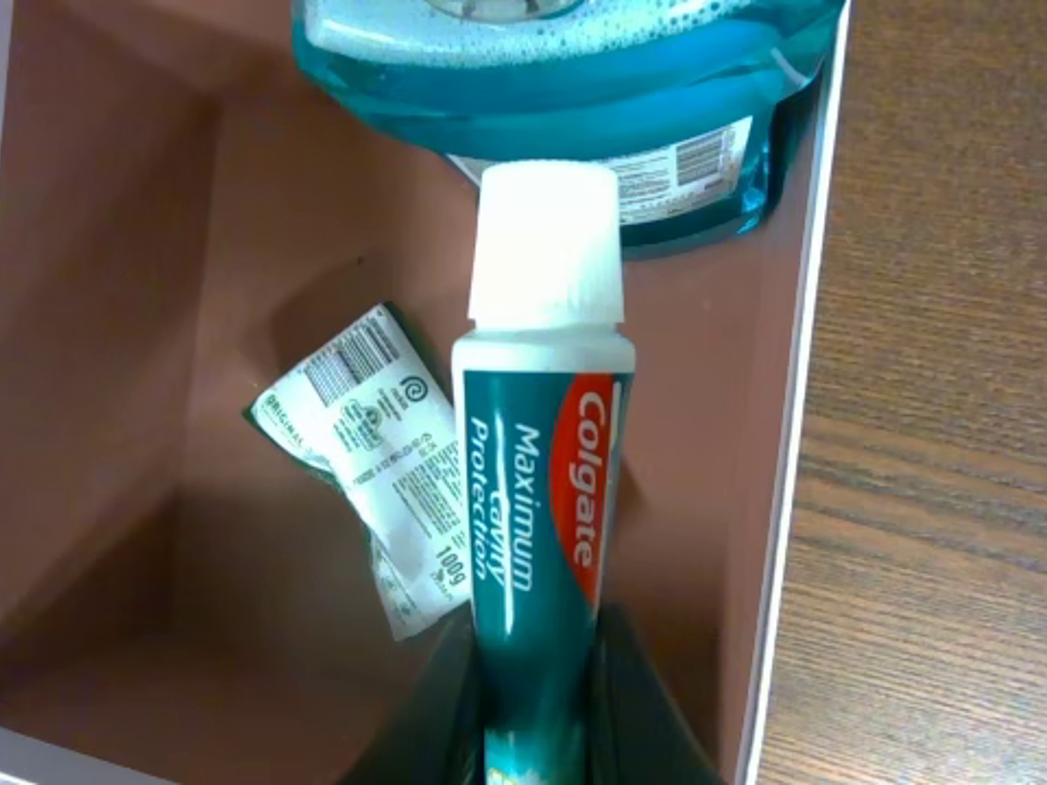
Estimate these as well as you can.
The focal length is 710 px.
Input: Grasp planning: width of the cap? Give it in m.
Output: 0.015 meters.
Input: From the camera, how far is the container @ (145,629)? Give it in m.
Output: 0.242 meters.
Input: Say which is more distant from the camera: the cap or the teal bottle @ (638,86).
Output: The teal bottle.
